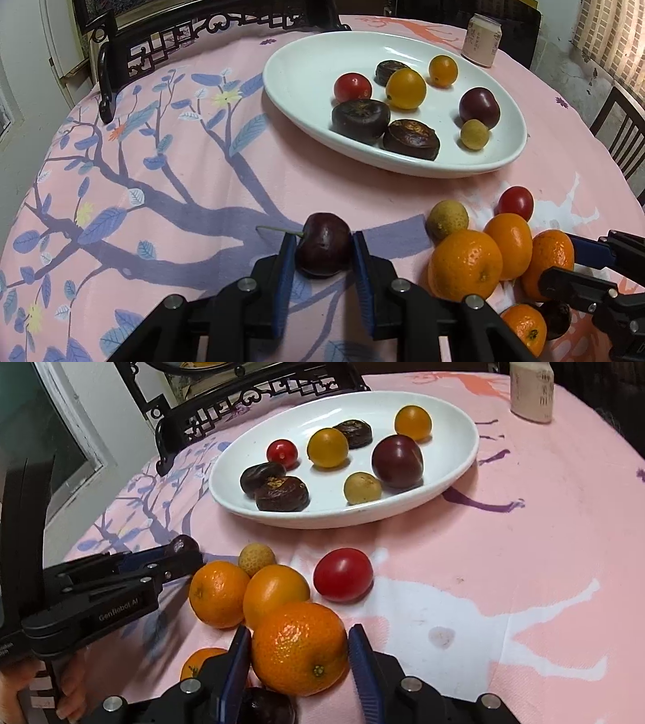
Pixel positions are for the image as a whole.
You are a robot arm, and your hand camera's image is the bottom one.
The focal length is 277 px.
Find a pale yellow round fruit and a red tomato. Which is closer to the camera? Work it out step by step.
Pale yellow round fruit: pixel (255, 560), depth ~ 17.4 cm
Red tomato: pixel (342, 573), depth ~ 14.3 cm
Compare the depths: 14.3 < 17.4
Closer: red tomato
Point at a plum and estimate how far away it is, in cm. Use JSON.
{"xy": [396, 460], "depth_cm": 17.2}
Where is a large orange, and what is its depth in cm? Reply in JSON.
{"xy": [300, 654], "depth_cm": 10.6}
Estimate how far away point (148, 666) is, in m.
0.17
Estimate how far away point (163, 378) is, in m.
1.12
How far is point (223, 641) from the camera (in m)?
0.16
